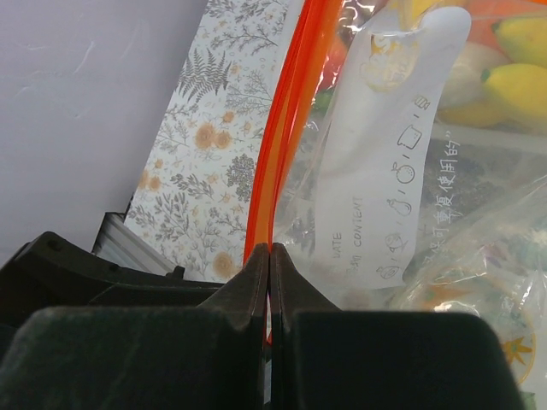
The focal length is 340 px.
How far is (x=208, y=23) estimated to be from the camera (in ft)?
1.964

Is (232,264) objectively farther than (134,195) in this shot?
No

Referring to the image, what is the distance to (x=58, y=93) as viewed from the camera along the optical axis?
1.703 ft

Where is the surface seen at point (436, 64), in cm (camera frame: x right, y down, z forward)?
(7.2, -6.4, 14.7)

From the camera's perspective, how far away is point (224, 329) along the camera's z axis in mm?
39

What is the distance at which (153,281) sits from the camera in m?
0.186

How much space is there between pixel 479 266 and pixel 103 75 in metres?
0.600

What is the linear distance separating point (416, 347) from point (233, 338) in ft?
0.071

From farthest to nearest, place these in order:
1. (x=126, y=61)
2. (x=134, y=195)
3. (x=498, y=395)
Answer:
(x=134, y=195), (x=126, y=61), (x=498, y=395)

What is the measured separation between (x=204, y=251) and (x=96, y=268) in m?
0.375

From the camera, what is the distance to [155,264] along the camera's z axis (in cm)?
60.7

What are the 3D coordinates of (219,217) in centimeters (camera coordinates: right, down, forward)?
(-8.8, 1.4, 54.4)

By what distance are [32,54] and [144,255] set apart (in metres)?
0.359

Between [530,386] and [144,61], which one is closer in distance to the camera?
[530,386]

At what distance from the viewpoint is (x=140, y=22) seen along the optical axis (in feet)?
1.857

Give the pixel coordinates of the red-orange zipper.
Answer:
[286,128]

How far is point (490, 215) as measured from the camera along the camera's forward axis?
245 mm

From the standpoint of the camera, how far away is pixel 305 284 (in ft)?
0.317
